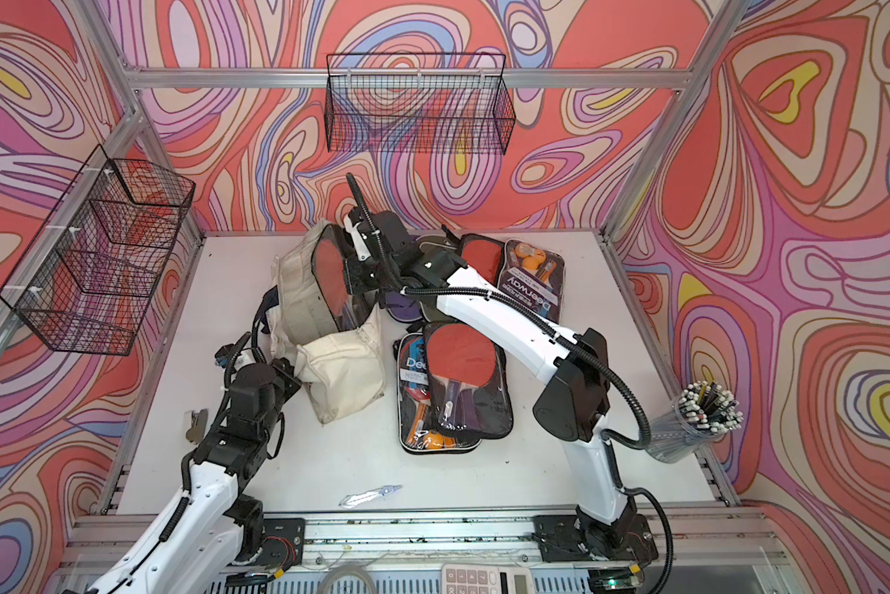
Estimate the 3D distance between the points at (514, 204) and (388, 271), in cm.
70.4
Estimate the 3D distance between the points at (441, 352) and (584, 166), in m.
0.62
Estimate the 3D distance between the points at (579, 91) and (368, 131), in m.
0.48
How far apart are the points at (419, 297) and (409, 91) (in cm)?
57.7
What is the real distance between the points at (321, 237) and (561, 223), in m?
0.74
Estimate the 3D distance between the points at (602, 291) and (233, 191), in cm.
100.2
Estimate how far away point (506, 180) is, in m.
1.15
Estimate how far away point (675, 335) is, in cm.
100.3
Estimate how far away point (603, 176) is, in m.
1.13
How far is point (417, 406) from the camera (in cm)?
89.1
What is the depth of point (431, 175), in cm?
113.3
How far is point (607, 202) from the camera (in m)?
1.20
